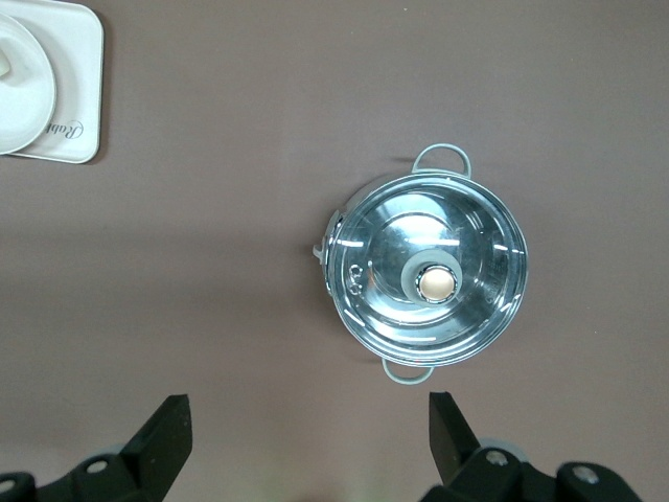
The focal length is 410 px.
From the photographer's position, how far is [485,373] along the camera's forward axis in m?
0.653

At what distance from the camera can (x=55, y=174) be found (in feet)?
2.010

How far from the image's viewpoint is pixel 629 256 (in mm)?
618

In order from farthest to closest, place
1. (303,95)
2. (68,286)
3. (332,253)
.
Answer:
1. (68,286)
2. (303,95)
3. (332,253)

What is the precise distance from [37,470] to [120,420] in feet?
0.589

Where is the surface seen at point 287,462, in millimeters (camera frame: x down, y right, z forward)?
(358, -84, 685)

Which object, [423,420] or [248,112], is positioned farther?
[423,420]

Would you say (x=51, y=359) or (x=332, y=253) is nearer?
(x=332, y=253)

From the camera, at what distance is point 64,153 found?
603mm

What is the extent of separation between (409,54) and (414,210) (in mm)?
224

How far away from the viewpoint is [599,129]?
0.589 m

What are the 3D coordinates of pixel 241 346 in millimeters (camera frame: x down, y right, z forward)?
(152, -153, 652)

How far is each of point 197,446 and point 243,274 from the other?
311 millimetres

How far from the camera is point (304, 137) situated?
0.599 metres

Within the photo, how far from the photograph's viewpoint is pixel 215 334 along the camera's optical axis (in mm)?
650

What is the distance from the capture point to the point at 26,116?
0.596 metres

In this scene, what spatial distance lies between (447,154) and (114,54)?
1.672 ft
